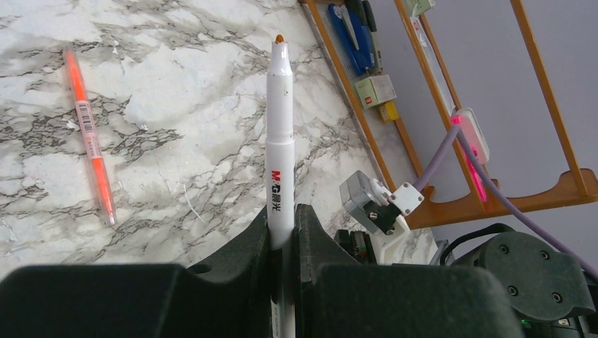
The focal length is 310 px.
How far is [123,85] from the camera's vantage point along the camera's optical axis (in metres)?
0.278

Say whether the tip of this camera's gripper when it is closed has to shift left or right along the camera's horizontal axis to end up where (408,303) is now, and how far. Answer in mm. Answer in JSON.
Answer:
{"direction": "right", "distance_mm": 18}

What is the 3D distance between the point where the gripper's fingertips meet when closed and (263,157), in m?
0.243

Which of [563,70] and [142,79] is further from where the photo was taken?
[563,70]

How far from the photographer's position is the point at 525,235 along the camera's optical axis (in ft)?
0.687

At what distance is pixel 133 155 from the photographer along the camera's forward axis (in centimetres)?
26.8

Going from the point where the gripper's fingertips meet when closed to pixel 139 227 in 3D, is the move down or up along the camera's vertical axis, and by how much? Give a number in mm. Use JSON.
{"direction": "down", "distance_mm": 27}

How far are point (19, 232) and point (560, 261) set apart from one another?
36.0 centimetres

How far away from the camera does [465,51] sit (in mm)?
660

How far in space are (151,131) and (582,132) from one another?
74.6 cm

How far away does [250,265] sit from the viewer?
76 mm

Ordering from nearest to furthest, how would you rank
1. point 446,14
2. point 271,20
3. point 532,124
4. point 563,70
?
point 271,20 → point 563,70 → point 532,124 → point 446,14

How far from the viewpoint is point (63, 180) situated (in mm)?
225

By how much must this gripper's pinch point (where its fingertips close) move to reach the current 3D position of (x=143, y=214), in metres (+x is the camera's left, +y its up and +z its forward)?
(0.129, -0.017, 0.112)

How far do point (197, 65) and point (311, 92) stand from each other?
0.210m

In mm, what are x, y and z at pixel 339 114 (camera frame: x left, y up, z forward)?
(-69, 107, 558)

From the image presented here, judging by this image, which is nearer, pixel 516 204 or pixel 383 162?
pixel 516 204

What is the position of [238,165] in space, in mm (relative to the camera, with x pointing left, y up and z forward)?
(74, 9, 353)

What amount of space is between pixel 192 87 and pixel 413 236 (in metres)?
0.536

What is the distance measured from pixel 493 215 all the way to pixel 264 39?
18.27 inches

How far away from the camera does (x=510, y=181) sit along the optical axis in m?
0.670

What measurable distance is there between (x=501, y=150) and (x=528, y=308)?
58.3 centimetres

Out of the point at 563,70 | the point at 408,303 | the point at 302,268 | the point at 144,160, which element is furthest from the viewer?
the point at 563,70

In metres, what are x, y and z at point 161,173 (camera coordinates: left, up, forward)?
(0.130, -0.001, 0.283)

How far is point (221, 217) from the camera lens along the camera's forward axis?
31.8 centimetres

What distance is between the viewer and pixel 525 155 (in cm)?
64.4
